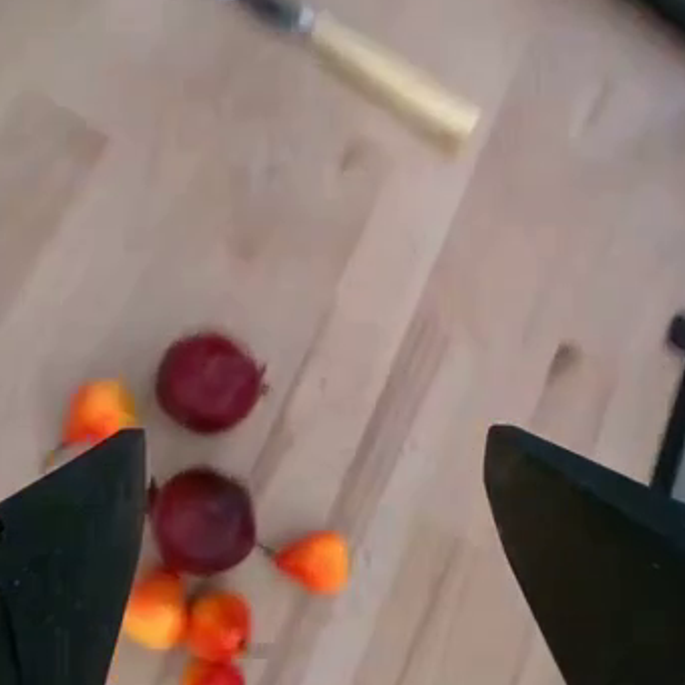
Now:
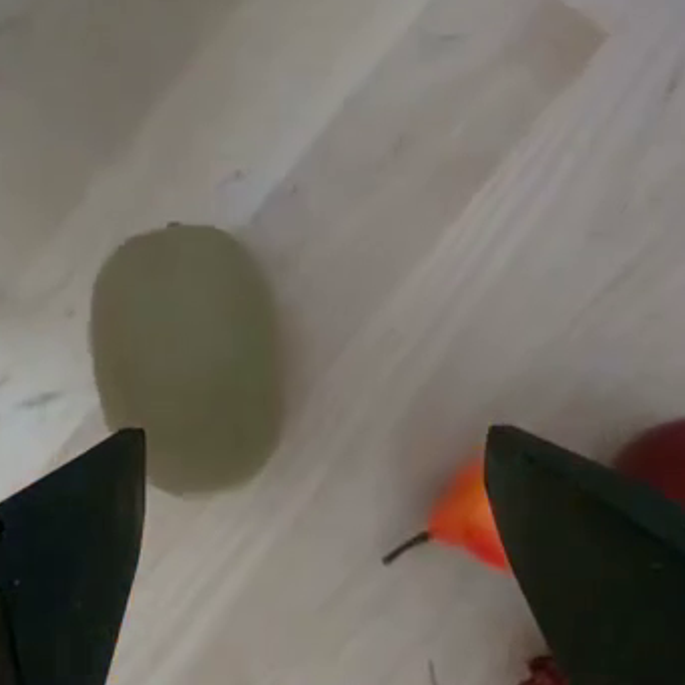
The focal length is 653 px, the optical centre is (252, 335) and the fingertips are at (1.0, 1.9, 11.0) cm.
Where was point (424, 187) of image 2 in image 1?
[20, 235]
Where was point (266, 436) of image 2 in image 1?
out of view
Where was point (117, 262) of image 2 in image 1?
out of view
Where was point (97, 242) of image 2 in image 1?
out of view
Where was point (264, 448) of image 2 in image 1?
out of view
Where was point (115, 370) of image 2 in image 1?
out of view
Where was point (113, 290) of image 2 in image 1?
out of view
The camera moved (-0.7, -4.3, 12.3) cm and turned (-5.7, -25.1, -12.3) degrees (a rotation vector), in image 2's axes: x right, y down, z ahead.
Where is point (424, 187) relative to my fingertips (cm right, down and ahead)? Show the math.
In image 1: (20, 235)
Lens distortion: small
Corrected for the turn = (20, 235) rotated by (5.7, 25.1, 12.3) degrees = (344, 157)
Shift in x = 344 − 424 = -80 px
Pixels from centre = 344 − 252 = 92 px
Depth = (focal length × move right − pixels from centre × move ahead) / shift = (653 × (-0.7) − 92 × 12.3) / (-80) = (-457.1 − 1131.6) / (-80) = -1588.7 / (-80) = 19.9 cm
Right of the camera = (x − centre x) × depth / focal length = (424 − 252) × 19.9 / 653 = 5.2 cm
Down from the camera = (y − centre y) × depth / focal length = (187 − 335) × 19.9 / 653 = -4.5 cm
From the fingertips = (right, down, depth) − fingertips = (5.2, -4.5, 19.9) − (1.0, 1.9, 11.0) = (4.2, -6.4, 8.9) cm
Between the fingers? no
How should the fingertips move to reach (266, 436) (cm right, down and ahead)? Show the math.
In image 1: out of view, so can't triangulate
Depth ≈ 18.0 cm
Right of the camera = (x − centre x) × depth / focal length = (266 − 252) × 18.0 / 653 = 0.4 cm
Down from the camera = (y − centre y) × depth / focal length = (436 − 335) × 18.0 / 653 = 2.8 cm
From the fingertips = (right, down, depth) − fingertips = (0.4, 2.8, 18.0) − (1.0, 1.9, 11.0) = (-0.6, 0.9, 7.0) cm
Between the fingers? no
